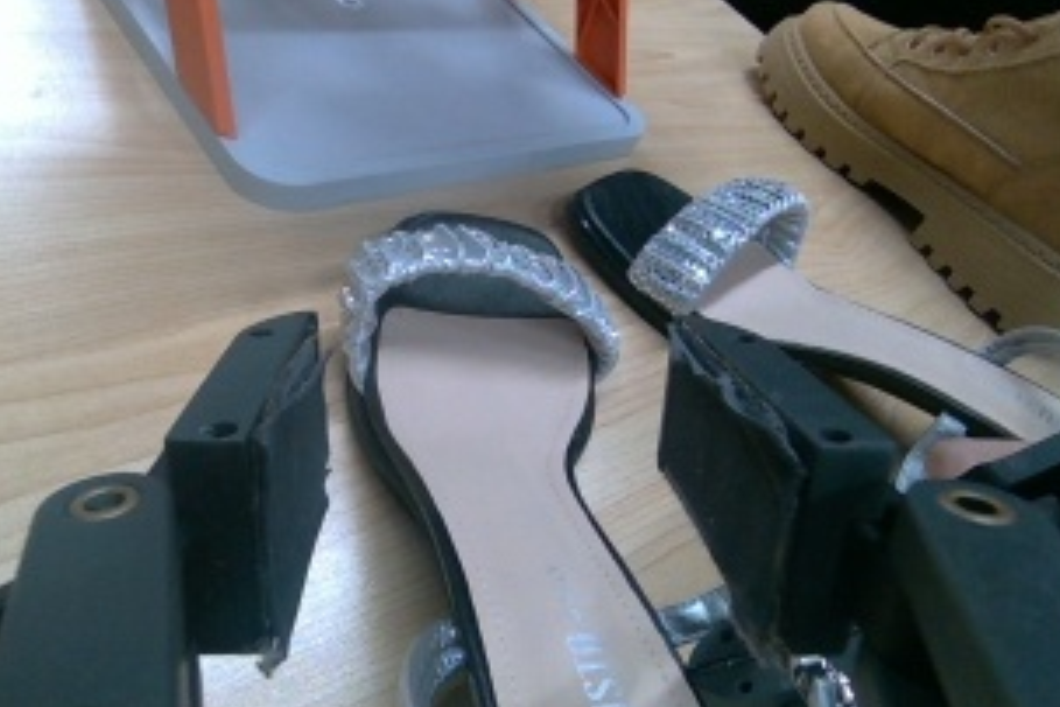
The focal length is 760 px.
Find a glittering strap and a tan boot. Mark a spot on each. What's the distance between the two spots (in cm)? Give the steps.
Glittering strap: pixel (753, 208), depth ≈ 31.3 cm
Tan boot: pixel (1016, 120), depth ≈ 40.2 cm
Gap in the image plane ≈ 19.0 cm
Depth gap = 40.2 - 31.3 = 8.9 cm
Straight-line distance = sqrt(gap in the image plane^2 + depth gap^2) = sqrt(19.0^2 + 8.9^2) = 21.0 cm
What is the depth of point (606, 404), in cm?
28.2
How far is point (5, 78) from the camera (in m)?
0.28
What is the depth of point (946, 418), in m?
0.29
